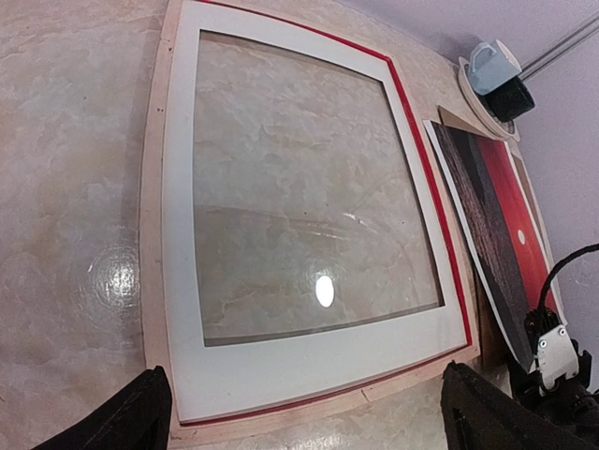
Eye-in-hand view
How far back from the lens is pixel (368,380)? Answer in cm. Approx. 25.9 centimeters.
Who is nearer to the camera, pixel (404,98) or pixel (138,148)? Pixel (138,148).
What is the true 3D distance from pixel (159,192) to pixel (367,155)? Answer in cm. Approx. 23.1 centimeters.
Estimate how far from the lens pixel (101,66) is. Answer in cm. Approx. 24.3 centimeters.
